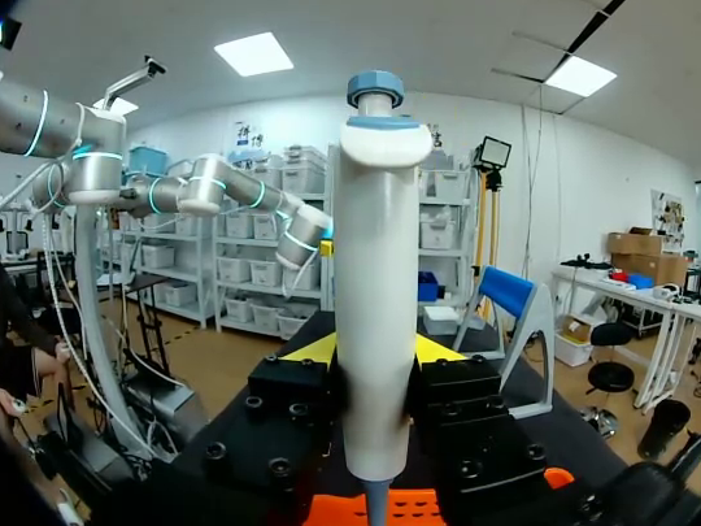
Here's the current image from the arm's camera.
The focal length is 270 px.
At what distance from the camera does point (x=487, y=213) appear?
Depth: 2.44 m.
Verify: point (x=558, y=152) has smaller depth from the camera than point (x=553, y=94).
no
How much farther into the scene does point (x=220, y=255) lie than point (x=434, y=304)?
I'd say 0.79 m.
the depth at point (x=536, y=160)?
2.36 m, roughly.
Roughly how far is point (x=434, y=304) from point (x=558, y=152) in the actual scene?
~2.35 m
Camera distance of point (x=274, y=179)?
2.32 m or so.
Give the 3D distance separating point (x=536, y=160) and point (x=553, y=94).
Just about 0.81 m.
Find the real distance, not the image one, between point (x=274, y=179) and point (x=487, y=213).
About 2.06 m apart.
